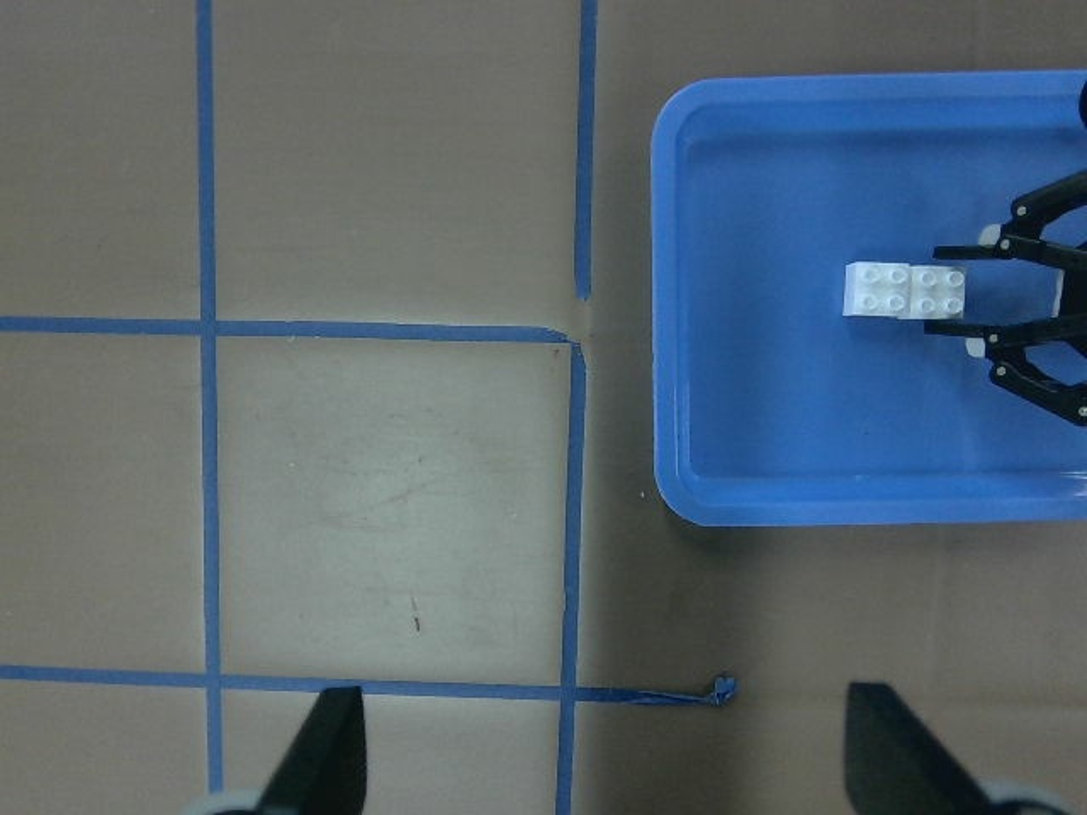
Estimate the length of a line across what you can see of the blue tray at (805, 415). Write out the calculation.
True span ≈ 26.2 cm
Edge pixels: (868, 77), (872, 522)
Span in pixels = sqrt((872 - 868)^2 + (522 - 77)^2) = 445 px
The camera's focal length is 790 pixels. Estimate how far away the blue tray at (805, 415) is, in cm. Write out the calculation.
Depth = focal length * true span / span in pixels = 790 * 26.2 / 445 = 46.5 cm
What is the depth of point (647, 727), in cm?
52.7
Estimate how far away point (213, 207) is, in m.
0.500
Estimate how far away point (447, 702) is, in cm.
52.9
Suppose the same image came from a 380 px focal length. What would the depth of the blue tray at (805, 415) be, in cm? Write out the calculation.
Depth = focal length * true span / span in pixels = 380 * 26.2 / 445 = 22.4 cm
